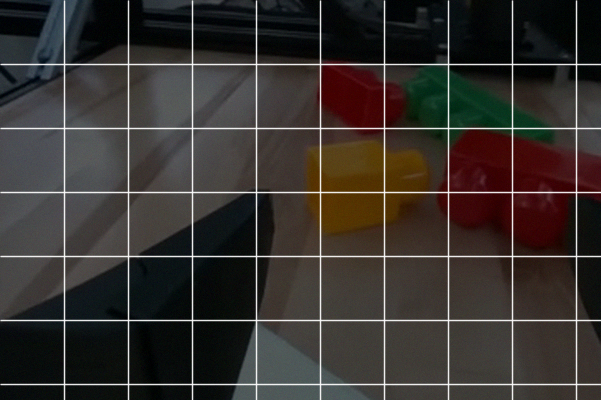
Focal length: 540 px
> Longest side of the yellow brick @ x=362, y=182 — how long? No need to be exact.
Around 6cm.
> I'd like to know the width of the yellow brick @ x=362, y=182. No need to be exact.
Around 4cm.
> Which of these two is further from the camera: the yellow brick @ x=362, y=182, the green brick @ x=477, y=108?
The green brick.
